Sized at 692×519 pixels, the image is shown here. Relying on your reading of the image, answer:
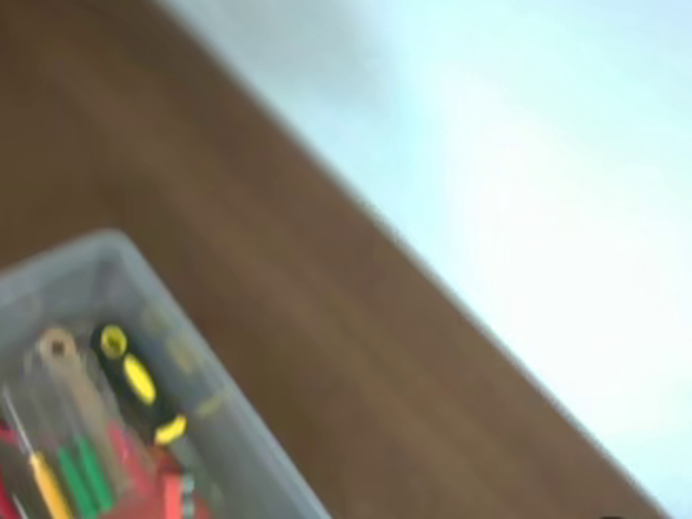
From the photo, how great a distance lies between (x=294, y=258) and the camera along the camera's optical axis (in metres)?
0.621

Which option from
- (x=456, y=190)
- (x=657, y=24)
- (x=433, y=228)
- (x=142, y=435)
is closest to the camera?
(x=657, y=24)

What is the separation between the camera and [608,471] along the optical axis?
2.174ft

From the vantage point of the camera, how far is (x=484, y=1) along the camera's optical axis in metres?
0.493

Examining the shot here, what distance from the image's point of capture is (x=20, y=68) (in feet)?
1.930

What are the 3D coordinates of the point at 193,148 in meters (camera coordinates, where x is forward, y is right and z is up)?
(0.627, -0.142, 0.102)

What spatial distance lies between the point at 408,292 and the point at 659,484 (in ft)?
0.937

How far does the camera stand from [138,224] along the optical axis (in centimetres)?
57.1

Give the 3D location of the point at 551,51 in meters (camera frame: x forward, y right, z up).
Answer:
(0.486, 0.134, 0.137)

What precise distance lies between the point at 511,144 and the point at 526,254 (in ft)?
0.330

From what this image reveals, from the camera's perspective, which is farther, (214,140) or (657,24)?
(214,140)

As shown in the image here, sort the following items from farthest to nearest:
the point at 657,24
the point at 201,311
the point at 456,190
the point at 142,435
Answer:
1. the point at 456,190
2. the point at 201,311
3. the point at 142,435
4. the point at 657,24

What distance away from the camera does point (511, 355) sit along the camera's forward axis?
674mm

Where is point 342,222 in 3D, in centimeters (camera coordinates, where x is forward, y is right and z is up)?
(66.1, -0.5, 3.4)

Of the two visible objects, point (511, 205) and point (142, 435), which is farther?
point (511, 205)

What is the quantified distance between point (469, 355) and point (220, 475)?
267 mm

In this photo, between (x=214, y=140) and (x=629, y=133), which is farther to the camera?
(x=214, y=140)

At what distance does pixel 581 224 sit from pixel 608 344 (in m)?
0.116

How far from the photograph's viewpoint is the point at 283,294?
0.600 meters

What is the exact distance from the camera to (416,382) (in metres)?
0.618

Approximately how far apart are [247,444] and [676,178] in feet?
1.098

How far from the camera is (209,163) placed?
62.8cm

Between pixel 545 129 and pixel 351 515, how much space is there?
1.072ft
